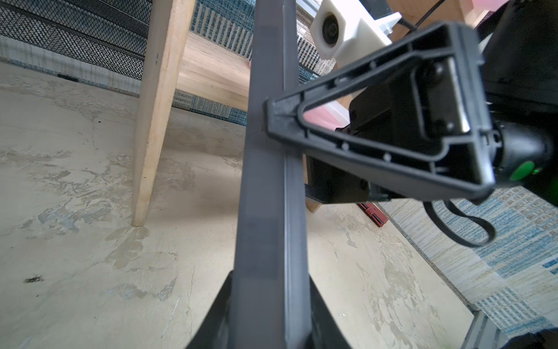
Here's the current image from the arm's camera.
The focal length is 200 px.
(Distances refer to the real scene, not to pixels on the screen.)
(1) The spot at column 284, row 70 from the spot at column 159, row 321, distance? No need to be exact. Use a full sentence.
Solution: The 3D distance between the spot at column 284, row 70 and the spot at column 159, row 321 comes to 0.27 m.
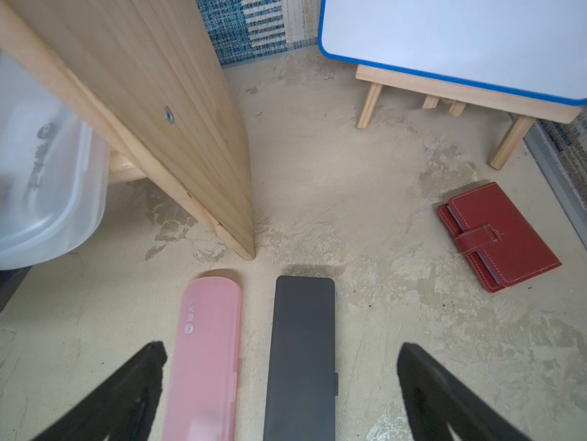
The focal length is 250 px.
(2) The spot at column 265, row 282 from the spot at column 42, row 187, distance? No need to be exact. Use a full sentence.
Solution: The 3D distance between the spot at column 265, row 282 and the spot at column 42, row 187 comes to 0.24 m.
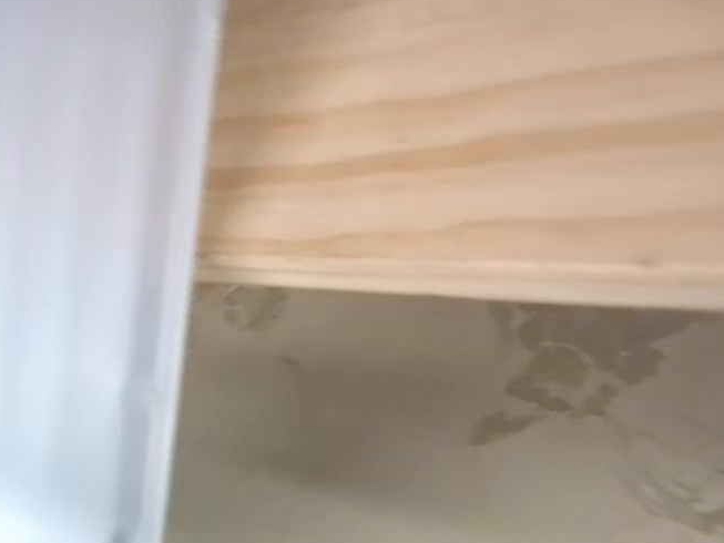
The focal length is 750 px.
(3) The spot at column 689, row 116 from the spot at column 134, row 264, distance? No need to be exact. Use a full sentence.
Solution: The 3D distance between the spot at column 689, row 116 and the spot at column 134, row 264 comes to 0.12 m.
